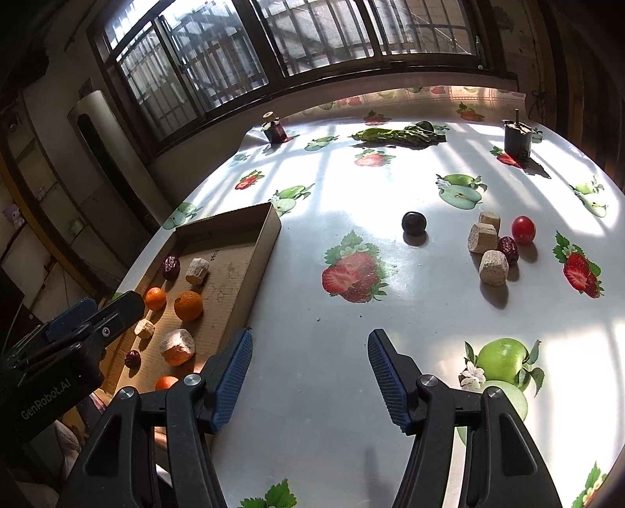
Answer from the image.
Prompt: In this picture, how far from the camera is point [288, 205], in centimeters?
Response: 35.4 cm

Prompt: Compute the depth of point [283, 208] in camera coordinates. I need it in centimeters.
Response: 35.4 cm

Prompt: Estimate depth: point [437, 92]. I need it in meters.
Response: 0.436 m

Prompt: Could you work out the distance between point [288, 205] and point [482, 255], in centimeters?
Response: 27.3 cm

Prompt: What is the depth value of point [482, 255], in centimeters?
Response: 18.9 cm

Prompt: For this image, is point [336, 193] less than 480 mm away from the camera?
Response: yep

